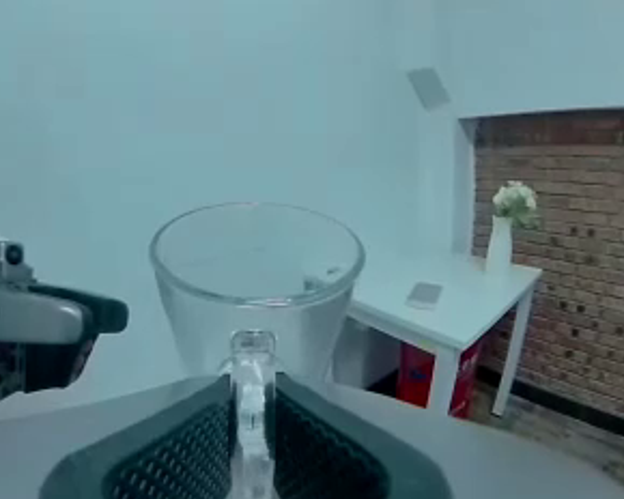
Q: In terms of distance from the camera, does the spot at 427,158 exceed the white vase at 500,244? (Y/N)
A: Y
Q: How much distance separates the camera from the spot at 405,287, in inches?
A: I'd say 46.9 in.
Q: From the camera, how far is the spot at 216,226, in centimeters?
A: 14.4 cm.
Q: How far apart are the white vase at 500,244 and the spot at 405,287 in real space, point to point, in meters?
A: Close to 0.424 m.
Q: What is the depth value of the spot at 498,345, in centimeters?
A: Maybe 169.1 cm.
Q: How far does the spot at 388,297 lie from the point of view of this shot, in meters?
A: Its depth is about 1.109 m.
